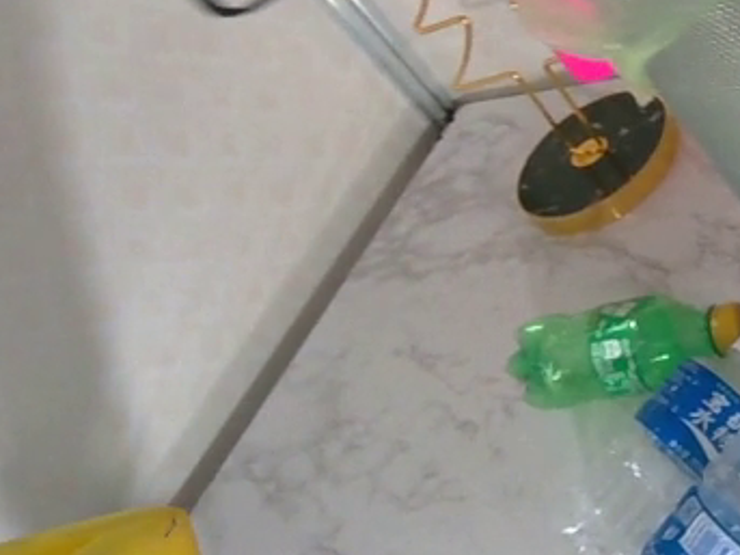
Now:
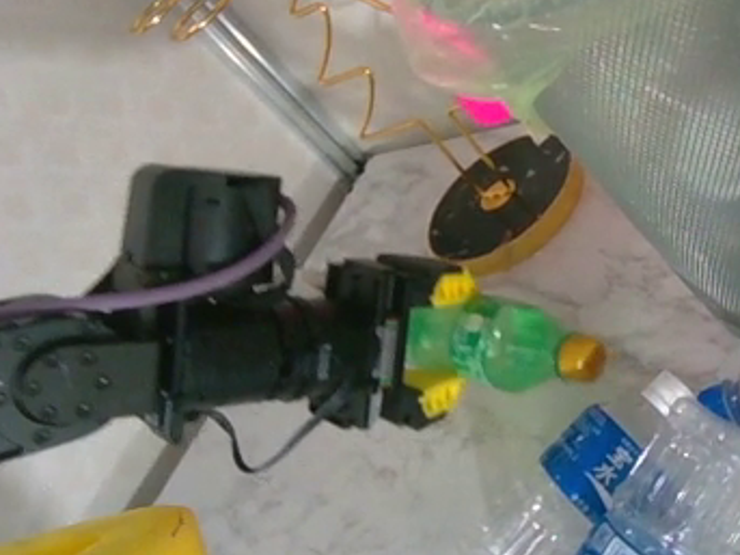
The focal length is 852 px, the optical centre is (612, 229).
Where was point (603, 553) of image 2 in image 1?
[688, 527]
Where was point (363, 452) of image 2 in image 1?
[445, 403]
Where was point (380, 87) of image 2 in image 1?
[477, 37]
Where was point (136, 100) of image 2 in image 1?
[239, 40]
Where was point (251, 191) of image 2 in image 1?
moved
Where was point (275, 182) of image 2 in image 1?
moved
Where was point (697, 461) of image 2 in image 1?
out of view
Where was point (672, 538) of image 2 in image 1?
out of view
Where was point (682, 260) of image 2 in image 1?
out of view
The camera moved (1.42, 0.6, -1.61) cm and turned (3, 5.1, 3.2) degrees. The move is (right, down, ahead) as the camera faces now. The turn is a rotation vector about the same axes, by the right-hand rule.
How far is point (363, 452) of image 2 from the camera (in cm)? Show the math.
In image 1: (445, 403)
Lens distortion: small
With the camera's turn undone = (445, 403) rotated by (-3, -5.1, -3.2) degrees = (374, 466)
Shift in y = 466 - 452 = 14 px
Pixels from centre = 466 - 229 = 237 px
Depth = (focal length * move down - pixels from centre * move ahead) / shift = (852 * 0.6 - 237 * (-1.61)) / 14 = (511.2 - (-381.57)) / 14 = 892.77 / 14 = 63.8 cm
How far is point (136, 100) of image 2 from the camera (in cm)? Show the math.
In image 1: (239, 40)
Lens distortion: small
With the camera's turn undone = (239, 40) rotated by (-3, -5.1, -3.2) degrees = (140, 103)
Shift in x = 140 - 136 = 4 px, too small to triangulate
Estimated depth ~ 84.3 cm
